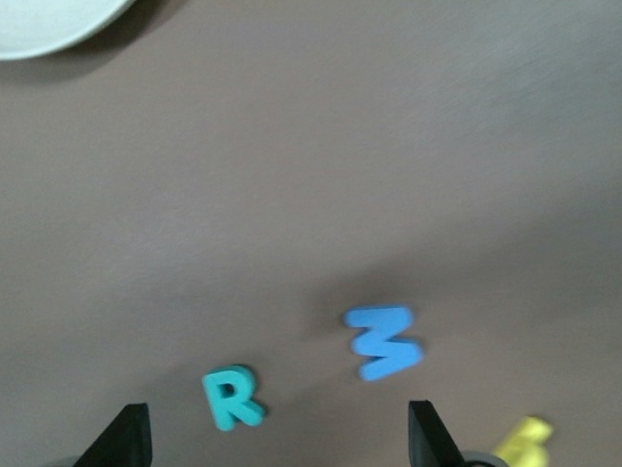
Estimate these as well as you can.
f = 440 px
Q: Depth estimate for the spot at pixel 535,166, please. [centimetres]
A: 20.8 centimetres
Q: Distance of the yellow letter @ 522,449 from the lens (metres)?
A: 0.216 metres
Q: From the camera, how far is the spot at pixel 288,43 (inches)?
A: 8.6 inches
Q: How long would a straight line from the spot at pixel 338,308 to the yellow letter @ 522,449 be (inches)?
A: 4.6 inches
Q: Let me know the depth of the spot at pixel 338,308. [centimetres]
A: 22.9 centimetres
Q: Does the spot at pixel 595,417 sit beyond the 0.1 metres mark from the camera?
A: yes
